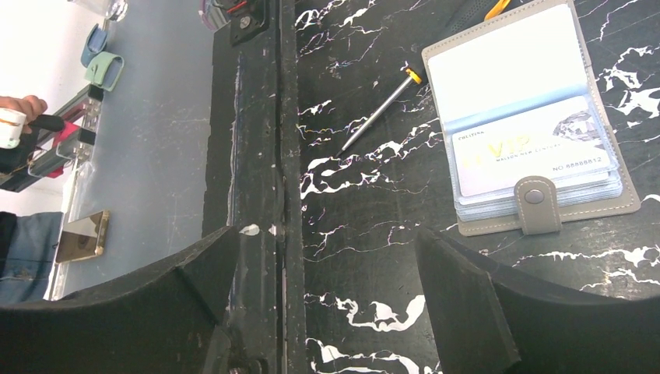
gap fingertips the taupe folding card holder at [553, 163] (millimetres):
161
